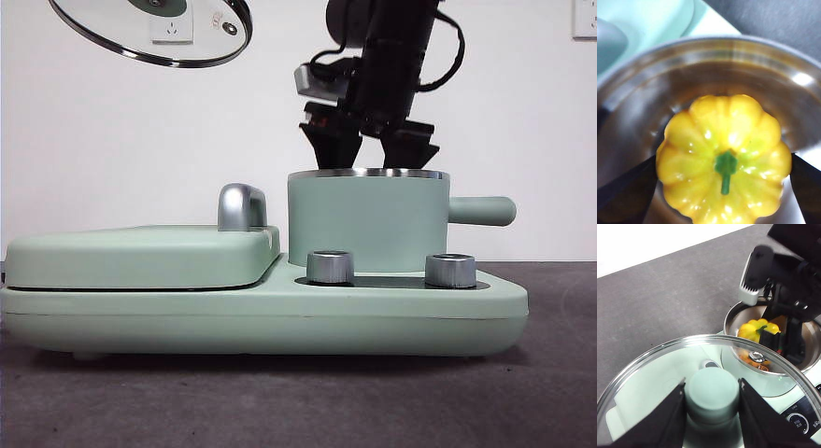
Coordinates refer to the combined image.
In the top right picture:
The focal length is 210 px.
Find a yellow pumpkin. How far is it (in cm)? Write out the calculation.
Pixel: (724, 154)
Endpoints: (656, 159), (790, 159)
Size in pixels = 790 - 656 = 134 px
True size ≈ 6.6 cm
Depth = focal length * true size / size in pixels = 210 * 6.6 / 134 = 10.3 cm
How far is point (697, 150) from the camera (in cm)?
10.0
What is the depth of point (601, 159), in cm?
11.3
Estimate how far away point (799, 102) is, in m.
0.133
